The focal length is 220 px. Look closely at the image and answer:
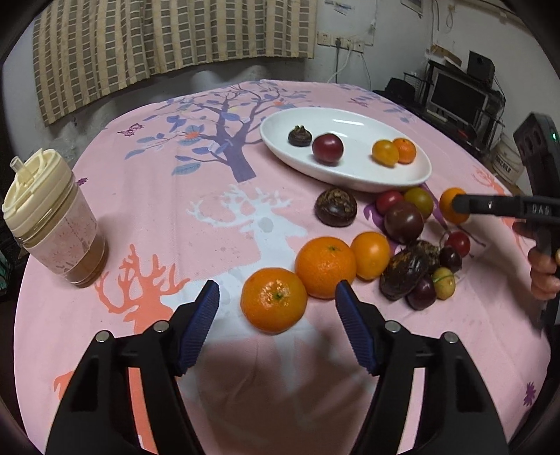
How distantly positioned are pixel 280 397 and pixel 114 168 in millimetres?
371

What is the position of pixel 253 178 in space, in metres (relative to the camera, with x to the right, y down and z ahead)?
(-0.027, -0.061, 0.247)

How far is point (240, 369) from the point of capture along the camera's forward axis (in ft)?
0.383

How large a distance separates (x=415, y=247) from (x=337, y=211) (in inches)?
3.14

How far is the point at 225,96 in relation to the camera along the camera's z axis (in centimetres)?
48.3

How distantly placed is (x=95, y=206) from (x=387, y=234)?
0.355 meters

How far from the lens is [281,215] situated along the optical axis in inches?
8.24

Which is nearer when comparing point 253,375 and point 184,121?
point 253,375

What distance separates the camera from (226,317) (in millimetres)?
141

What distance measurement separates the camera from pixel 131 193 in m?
0.227

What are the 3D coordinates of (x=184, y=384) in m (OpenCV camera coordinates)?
(-0.061, 0.101, 0.106)

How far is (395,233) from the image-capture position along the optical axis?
0.585 ft

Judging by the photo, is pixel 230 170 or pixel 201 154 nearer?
pixel 230 170

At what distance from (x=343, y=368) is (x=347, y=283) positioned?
0.211 feet

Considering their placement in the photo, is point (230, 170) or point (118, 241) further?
point (230, 170)

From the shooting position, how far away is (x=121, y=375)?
0.050 metres

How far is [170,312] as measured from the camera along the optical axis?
5.48 inches
